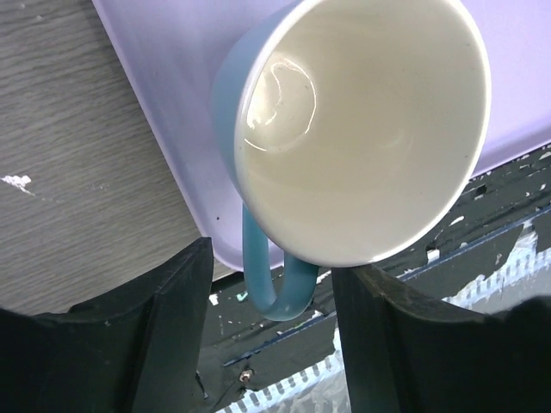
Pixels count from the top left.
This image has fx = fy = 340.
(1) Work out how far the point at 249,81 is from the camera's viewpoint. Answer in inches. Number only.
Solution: 3.1
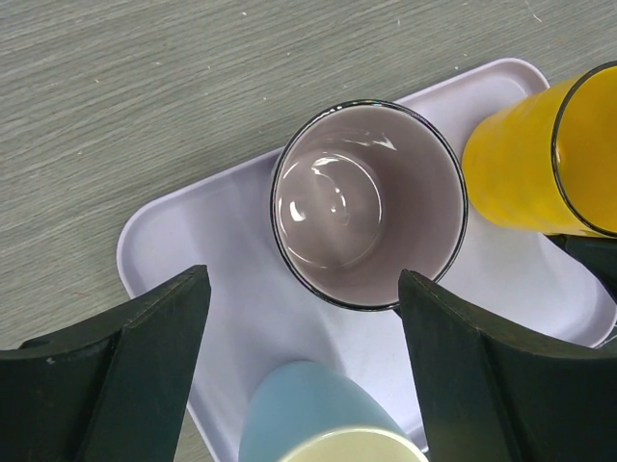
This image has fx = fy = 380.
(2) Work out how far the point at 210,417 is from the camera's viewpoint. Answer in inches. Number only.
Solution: 9.1
